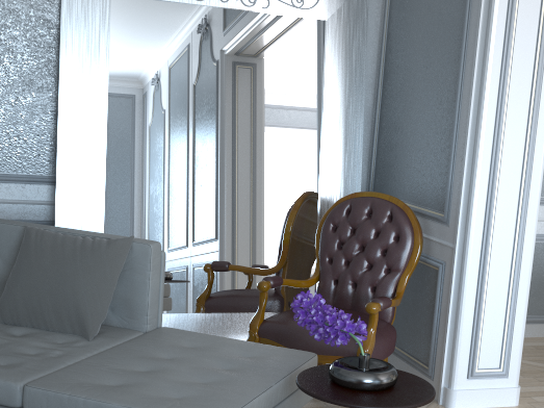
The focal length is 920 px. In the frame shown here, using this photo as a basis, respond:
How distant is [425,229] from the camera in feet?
13.0

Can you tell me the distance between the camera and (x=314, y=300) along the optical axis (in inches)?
114

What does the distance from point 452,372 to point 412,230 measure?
24.1 inches

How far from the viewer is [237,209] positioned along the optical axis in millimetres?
4220

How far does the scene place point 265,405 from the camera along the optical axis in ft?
8.73

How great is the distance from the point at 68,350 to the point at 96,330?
0.14 m

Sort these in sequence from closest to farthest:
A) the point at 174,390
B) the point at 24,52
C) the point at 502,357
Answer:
1. the point at 174,390
2. the point at 502,357
3. the point at 24,52

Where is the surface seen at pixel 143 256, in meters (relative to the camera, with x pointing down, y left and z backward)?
(0.18, 0.44, -3.19)

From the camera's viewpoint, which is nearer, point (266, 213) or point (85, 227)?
point (85, 227)

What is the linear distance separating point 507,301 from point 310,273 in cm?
99

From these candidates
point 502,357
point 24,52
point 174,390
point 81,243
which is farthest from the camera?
point 24,52

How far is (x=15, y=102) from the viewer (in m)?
4.02

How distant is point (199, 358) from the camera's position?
9.63ft

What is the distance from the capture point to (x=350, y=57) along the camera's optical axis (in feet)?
14.3

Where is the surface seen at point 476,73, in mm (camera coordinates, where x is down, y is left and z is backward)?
(-514, -807, -3611)

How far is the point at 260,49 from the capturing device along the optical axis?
424 centimetres

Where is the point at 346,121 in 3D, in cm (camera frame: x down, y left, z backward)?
(-39, -36, -436)

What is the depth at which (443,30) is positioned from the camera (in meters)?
3.89

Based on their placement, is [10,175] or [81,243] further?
[10,175]

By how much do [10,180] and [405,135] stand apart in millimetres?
1747

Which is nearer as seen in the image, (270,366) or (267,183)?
(270,366)

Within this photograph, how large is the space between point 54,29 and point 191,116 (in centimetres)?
68

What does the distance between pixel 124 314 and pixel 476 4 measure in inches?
71.3
